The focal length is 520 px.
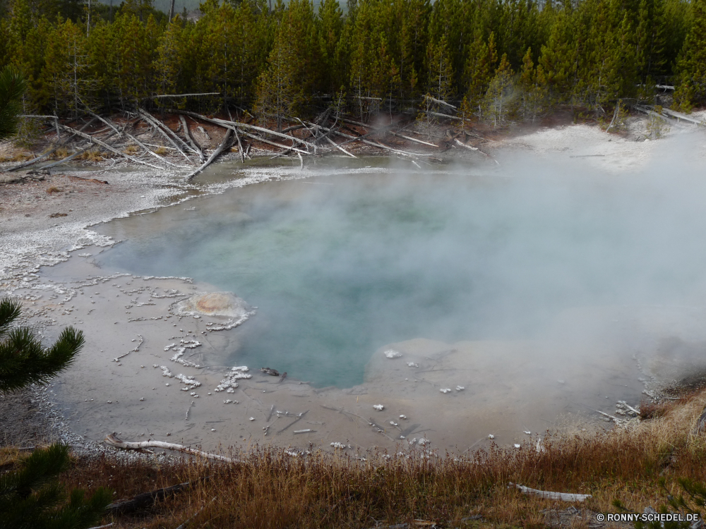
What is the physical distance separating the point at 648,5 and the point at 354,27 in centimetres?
1361

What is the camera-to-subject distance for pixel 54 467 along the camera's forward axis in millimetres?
2535

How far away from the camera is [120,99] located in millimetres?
23469

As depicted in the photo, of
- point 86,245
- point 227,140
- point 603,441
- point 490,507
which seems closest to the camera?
point 490,507

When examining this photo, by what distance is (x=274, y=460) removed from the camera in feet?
14.9

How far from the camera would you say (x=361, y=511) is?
3.67m

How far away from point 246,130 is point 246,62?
4.25 metres

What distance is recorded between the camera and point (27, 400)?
5852mm

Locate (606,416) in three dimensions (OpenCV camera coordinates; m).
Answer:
(2.77, 1.66, 5.72)

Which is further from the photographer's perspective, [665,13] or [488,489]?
[665,13]

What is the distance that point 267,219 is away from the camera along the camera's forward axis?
13.0m

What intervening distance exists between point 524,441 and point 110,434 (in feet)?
13.6

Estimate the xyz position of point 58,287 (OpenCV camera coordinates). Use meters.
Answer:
(-4.75, 0.37, 8.45)

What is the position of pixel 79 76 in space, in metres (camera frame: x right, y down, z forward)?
(-11.95, -8.22, 22.86)

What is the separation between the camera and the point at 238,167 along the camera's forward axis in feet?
64.0

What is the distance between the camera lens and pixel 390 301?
346 inches

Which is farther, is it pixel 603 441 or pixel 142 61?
pixel 142 61

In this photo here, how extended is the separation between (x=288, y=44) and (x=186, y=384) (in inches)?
798

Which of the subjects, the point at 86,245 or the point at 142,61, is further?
the point at 142,61

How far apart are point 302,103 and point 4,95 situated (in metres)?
23.6

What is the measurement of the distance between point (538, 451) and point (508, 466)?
2.34 ft

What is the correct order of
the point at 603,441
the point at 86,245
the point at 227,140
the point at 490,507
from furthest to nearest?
the point at 227,140, the point at 86,245, the point at 603,441, the point at 490,507

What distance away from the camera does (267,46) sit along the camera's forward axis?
27625 millimetres
